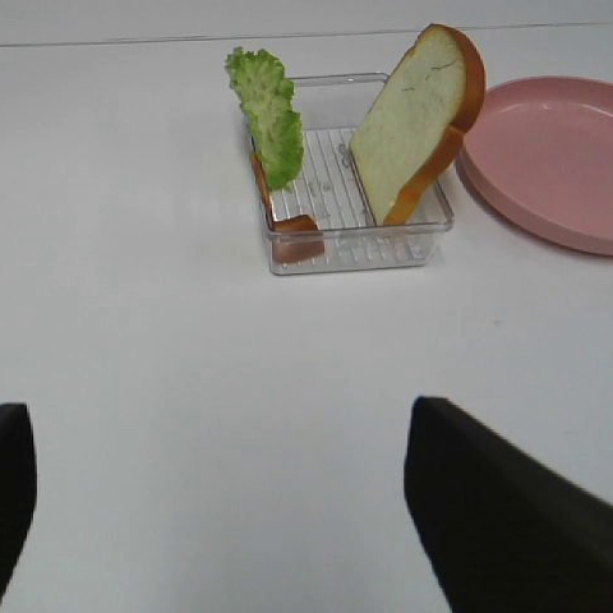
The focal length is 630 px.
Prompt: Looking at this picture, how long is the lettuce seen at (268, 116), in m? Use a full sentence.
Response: Measured end to end, the lettuce seen at (268, 116) is approximately 0.109 metres.

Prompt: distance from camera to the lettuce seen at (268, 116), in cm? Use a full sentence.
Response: The lettuce seen at (268, 116) sits 50.8 centimetres from the camera.

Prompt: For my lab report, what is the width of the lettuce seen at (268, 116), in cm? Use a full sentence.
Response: Side to side, the width of the lettuce seen at (268, 116) is about 3.9 centimetres.

